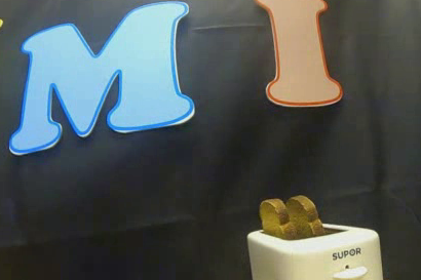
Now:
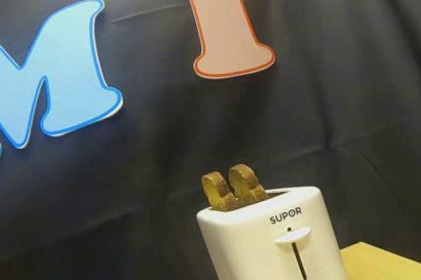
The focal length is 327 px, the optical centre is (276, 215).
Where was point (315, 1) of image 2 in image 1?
[389, 44]
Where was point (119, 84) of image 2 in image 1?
[193, 94]
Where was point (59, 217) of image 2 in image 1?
[106, 213]
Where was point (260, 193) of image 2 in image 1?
[318, 226]
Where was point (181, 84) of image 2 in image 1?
[251, 104]
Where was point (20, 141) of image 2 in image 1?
[82, 129]
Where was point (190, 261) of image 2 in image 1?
[230, 277]
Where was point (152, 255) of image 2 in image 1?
[191, 265]
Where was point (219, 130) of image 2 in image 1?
[279, 156]
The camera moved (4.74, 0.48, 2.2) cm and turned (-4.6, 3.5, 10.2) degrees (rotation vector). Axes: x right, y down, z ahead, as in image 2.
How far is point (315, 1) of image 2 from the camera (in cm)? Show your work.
Match in image 1: (389, 44)
Lens distortion: too large to triangulate
Depth ≈ 56.6 cm
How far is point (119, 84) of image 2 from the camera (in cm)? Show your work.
Match in image 1: (193, 94)
Lens distortion: too large to triangulate
Depth ≈ 48.5 cm
